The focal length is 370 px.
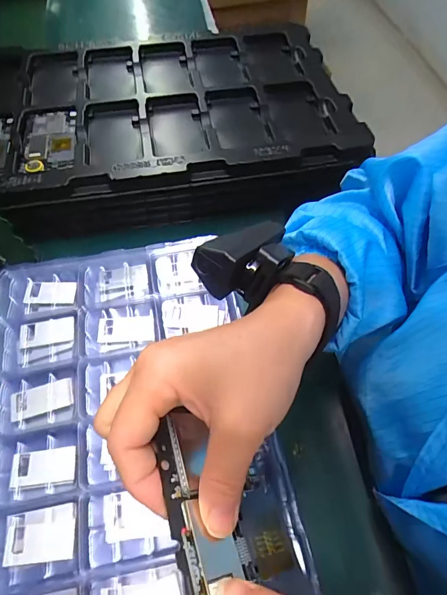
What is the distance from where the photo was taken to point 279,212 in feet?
1.744

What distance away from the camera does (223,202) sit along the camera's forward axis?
49.6 cm

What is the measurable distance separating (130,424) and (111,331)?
0.160 metres

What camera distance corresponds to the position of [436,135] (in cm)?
24.4

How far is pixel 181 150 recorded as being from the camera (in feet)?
1.752

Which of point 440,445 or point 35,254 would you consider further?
point 35,254

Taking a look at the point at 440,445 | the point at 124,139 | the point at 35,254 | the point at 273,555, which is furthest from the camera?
the point at 124,139

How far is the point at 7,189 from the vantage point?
42.9 cm

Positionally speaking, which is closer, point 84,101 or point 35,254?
point 35,254

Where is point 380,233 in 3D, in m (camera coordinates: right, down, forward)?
(0.114, -0.046, 0.270)

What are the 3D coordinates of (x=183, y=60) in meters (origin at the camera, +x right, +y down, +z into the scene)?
(-0.064, -0.377, 0.595)

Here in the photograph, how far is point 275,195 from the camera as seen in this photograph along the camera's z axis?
496mm

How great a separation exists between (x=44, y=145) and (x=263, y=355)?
0.446 meters

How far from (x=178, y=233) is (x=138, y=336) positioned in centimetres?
27.0

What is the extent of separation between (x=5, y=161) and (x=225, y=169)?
27.0cm

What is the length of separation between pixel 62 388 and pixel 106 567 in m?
0.123

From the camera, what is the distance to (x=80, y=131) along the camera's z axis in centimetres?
49.3

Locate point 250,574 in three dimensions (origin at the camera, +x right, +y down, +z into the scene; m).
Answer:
(0.012, 0.125, 0.169)

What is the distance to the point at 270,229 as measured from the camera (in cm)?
25.1

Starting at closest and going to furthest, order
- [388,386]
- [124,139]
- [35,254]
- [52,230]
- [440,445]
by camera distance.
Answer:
[440,445] → [388,386] → [35,254] → [52,230] → [124,139]

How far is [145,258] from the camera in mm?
345

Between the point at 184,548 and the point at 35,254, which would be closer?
the point at 184,548

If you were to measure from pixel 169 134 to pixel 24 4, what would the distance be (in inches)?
32.19
